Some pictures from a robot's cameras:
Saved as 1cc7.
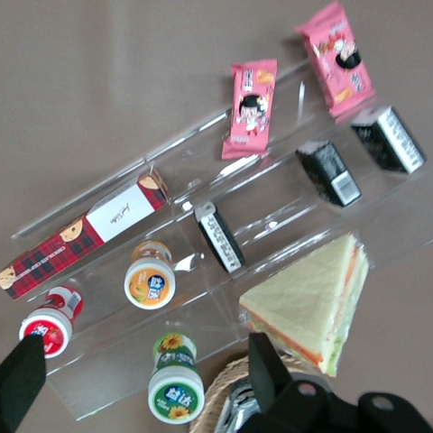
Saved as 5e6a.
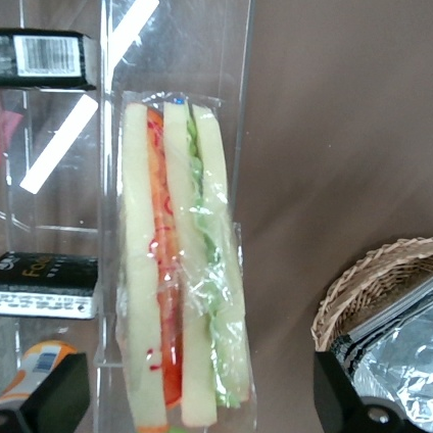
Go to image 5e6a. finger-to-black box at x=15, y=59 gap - 0.180 meters
